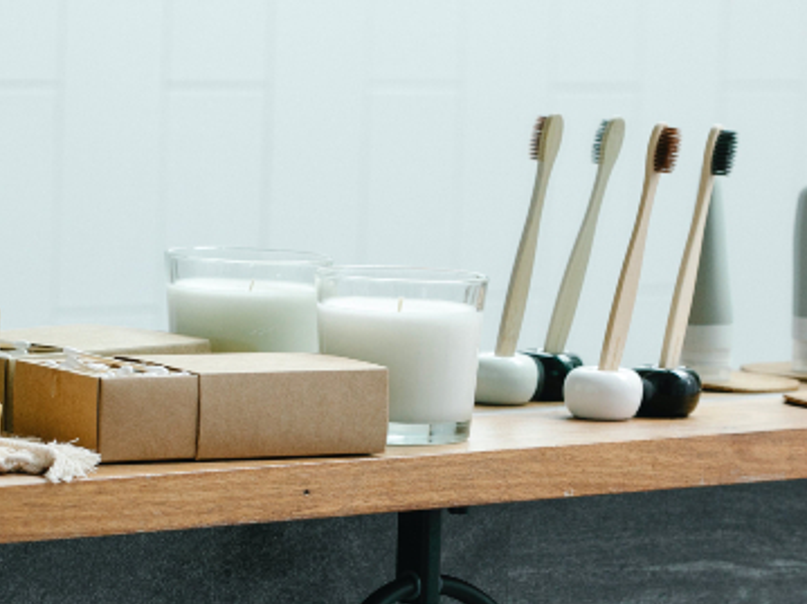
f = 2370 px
What's nearer the camera in this picture, the bamboo toothbrush at (506, 360) or the kraft cardboard box at (205, 407)? The kraft cardboard box is closer to the camera.
In person, which is bigger, the clear glass jar at (410, 342) or the kraft cardboard box at (205, 407)? Larger one: the kraft cardboard box.
Please determine how far apart the bamboo toothbrush at (506, 360) and the kraft cardboard box at (205, 407) are. Looks like 0.3 m.
Estimate the distance between the camera and the clear glass jar at (410, 342). I'd say 1.2 m.
is the clear glass jar at (410, 342) over 0.1 m wide
(Y/N) N
